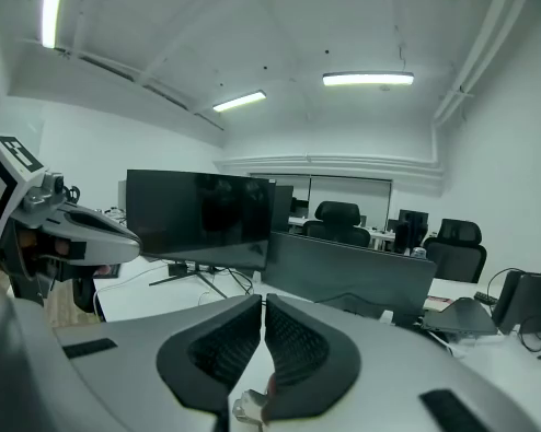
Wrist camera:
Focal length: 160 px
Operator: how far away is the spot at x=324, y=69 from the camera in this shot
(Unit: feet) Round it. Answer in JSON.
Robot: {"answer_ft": 7}
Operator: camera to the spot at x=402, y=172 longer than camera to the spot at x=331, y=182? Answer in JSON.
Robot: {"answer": false}
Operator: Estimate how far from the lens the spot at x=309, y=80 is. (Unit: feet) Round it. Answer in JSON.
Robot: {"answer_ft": 8}
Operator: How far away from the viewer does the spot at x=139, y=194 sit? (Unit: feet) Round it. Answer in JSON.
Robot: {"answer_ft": 2}
